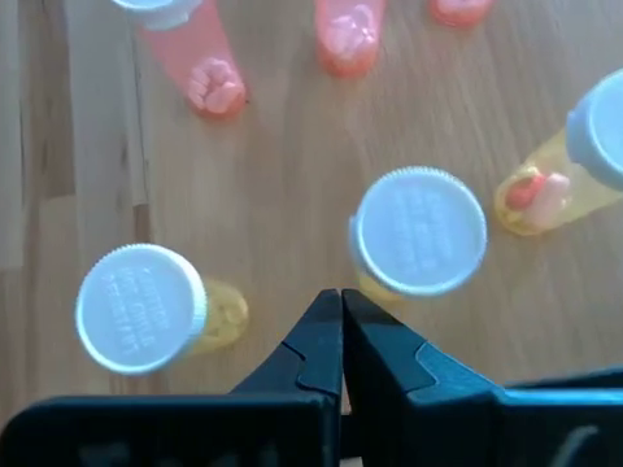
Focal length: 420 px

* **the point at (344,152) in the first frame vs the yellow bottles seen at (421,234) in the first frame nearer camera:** The yellow bottles seen at (421,234) in the first frame
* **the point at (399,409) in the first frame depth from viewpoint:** 6 centimetres
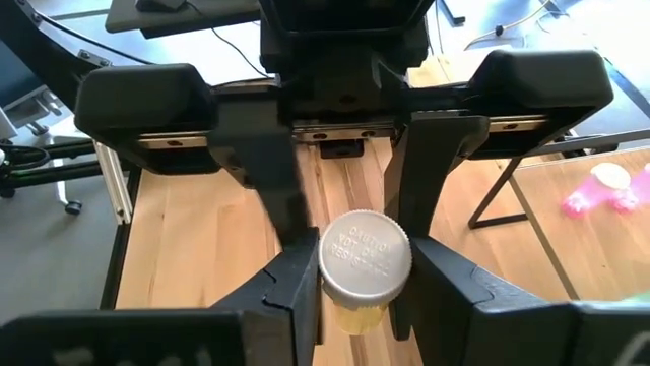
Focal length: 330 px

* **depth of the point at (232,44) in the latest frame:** 75 centimetres
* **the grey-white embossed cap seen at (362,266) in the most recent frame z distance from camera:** 9 centimetres
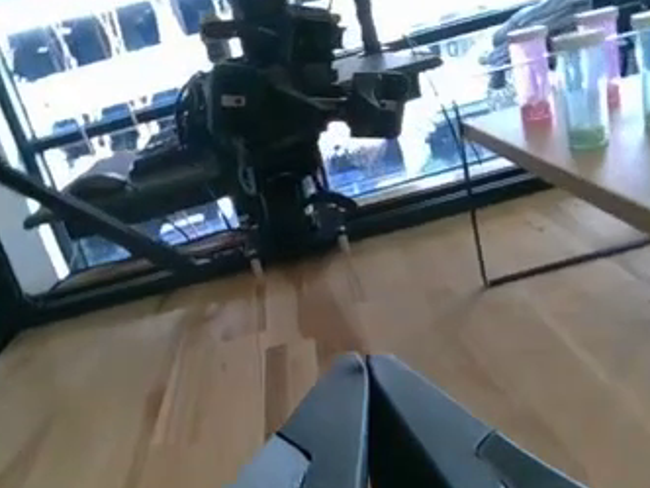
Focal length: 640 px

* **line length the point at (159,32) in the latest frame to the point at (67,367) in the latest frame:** 296 centimetres
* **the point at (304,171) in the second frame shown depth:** 56 centimetres
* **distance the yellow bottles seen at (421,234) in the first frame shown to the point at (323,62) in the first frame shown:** 10 centimetres
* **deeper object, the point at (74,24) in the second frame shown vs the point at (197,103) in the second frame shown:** The point at (74,24) in the second frame shown
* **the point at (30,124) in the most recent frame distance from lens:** 333 centimetres
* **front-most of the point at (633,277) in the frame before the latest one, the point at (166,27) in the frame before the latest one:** The point at (633,277) in the frame before the latest one
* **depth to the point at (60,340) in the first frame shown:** 30 centimetres
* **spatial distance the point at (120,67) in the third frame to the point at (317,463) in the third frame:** 353 centimetres
